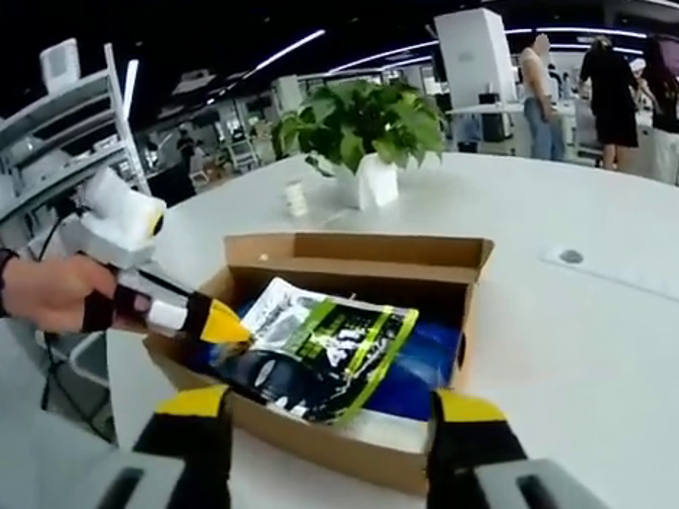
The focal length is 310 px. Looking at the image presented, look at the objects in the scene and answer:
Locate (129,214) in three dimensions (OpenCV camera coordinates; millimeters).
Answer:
(-168, -32, 201)

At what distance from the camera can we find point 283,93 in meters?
5.49

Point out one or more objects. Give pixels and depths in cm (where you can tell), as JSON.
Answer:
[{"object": "white bench", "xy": [605, 356]}, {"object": "open brown cardboard shoe box", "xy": [352, 258], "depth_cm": 45.4}]

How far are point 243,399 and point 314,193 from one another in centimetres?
79.5

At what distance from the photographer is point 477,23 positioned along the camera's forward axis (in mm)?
3757

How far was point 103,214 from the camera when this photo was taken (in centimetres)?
18.9

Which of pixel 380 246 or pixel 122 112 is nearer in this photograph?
pixel 380 246

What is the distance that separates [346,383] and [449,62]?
5.89m

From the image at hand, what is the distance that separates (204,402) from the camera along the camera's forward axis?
0.292ft

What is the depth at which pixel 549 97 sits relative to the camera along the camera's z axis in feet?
6.19

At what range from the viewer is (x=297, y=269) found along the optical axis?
1.059ft

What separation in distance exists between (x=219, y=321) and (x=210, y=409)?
169 mm

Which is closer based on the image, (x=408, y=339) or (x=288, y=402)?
(x=288, y=402)

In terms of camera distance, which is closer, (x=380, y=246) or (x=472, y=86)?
(x=380, y=246)

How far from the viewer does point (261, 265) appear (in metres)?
0.37

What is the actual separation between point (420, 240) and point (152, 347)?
13.92 inches

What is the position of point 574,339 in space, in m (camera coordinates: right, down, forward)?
(0.248, 0.090, 0.242)

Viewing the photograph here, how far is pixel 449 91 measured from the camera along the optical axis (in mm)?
4754
